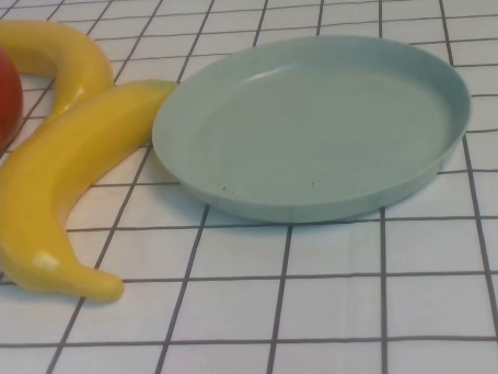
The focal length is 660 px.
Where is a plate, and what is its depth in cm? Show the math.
Location: (313, 128)
Opposite edges: (153, 144), (468, 115)
Size in pixels = sqrt((468 - 153)^2 + (144 - 115)^2) = 316 px
Real size ≈ 18.1 cm
Distance from the camera = focal length * real size / size in pixels = 660 * 18.1 / 316 = 37.8 cm
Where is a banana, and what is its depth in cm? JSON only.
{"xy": [43, 178], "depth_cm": 33.3}
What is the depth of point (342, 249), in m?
0.330
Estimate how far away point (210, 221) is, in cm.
35.3
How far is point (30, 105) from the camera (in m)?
0.460
